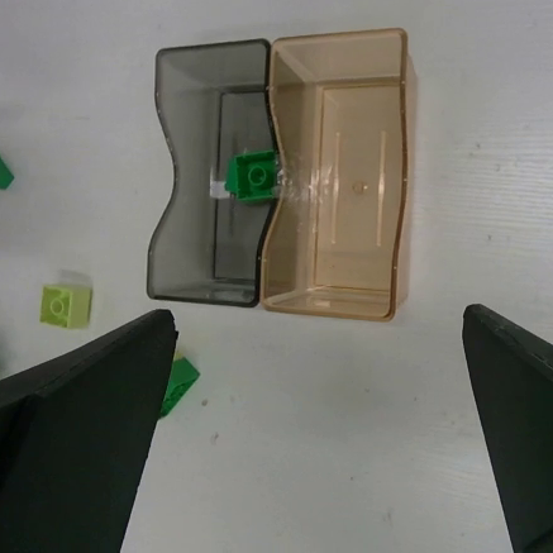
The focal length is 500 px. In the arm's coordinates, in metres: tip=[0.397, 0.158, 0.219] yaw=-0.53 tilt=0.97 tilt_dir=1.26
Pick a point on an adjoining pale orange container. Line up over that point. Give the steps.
Adjoining pale orange container: at (339, 87)
Where the gripper would land: (399, 301)
Error right in the picture ~ -0.049 m
Error up in the picture ~ 0.144 m
Picture right, in the arm's axes = (cos(yaw), sin(yaw)) = (cos(-0.53), sin(-0.53)) = (0.863, -0.506)
Picture up, in the arm's axes = (-sin(yaw), cos(yaw)) = (0.506, 0.863)
Move = error right * picture right + error up * picture up = -0.049 * (0.863, -0.506) + 0.144 * (0.506, 0.863) = (0.031, 0.149) m
New position = tip + move = (0.397, 0.158) + (0.031, 0.149) = (0.428, 0.307) m
Distance to move = sqrt(0.031**2 + 0.149**2) = 0.152 m
Lined up to begin with (within 0.02 m)? 0.152 >= 0.02, so no
